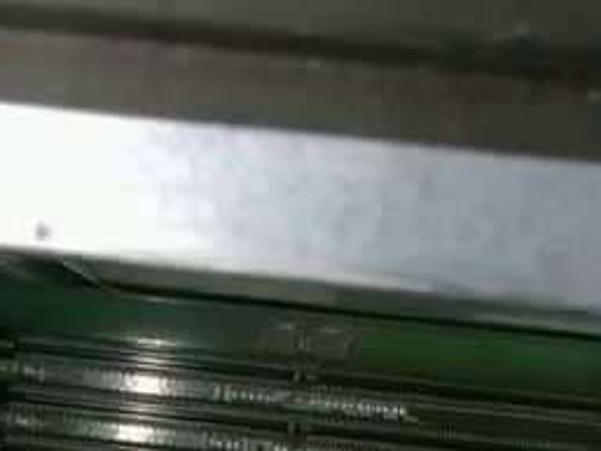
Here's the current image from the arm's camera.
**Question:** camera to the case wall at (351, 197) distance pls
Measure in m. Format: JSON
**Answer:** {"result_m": 0.041}

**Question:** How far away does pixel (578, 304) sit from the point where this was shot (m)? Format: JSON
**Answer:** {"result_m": 0.040}

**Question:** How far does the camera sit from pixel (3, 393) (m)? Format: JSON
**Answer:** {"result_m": 0.189}

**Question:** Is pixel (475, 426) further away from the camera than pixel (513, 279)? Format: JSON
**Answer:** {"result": true}

